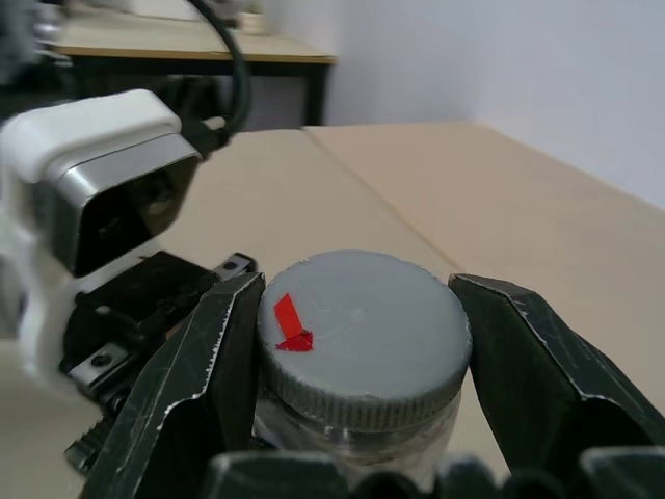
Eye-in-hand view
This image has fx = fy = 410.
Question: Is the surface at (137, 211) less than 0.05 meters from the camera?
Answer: No.

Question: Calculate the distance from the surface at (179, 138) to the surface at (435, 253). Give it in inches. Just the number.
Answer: 13.0

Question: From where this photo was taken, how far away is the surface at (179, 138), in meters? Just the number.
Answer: 0.123

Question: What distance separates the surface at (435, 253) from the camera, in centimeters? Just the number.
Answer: 41.2

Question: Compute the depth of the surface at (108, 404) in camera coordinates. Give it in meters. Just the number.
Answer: 0.120

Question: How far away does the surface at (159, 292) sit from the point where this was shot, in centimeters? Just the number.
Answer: 14.6

